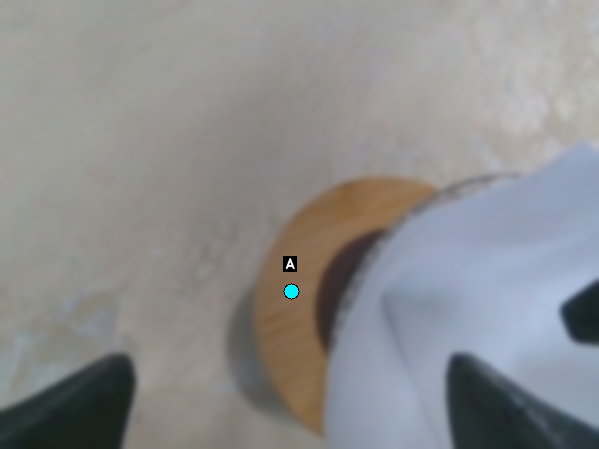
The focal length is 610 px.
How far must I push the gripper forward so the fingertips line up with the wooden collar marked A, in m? approximately 0.051 m
